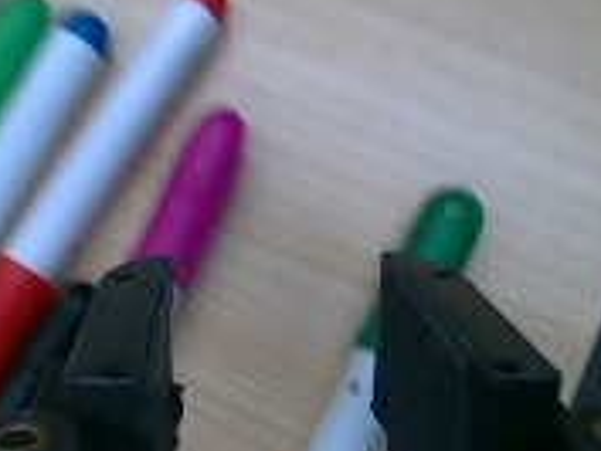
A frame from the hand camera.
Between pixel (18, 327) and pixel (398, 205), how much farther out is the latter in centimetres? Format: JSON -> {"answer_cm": 2.9}
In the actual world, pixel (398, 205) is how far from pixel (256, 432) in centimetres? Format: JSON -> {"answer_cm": 7.0}
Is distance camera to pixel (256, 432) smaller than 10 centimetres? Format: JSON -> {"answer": false}
